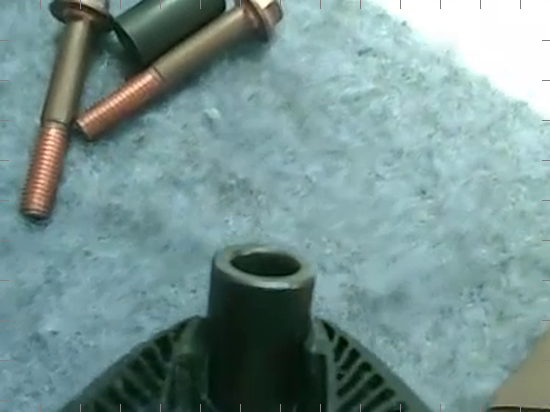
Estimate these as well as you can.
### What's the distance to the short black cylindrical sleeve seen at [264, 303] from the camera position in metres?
0.11

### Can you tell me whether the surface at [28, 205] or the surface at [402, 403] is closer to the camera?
surface at [402, 403]

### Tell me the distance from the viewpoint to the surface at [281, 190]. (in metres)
0.21

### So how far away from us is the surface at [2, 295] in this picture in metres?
0.20

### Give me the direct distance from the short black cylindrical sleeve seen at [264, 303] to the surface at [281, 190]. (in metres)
0.10

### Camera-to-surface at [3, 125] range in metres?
0.21

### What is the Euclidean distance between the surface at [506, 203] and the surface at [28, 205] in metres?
0.15

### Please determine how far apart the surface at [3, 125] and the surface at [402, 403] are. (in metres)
0.16

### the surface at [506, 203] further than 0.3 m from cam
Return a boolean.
False

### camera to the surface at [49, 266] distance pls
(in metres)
0.20

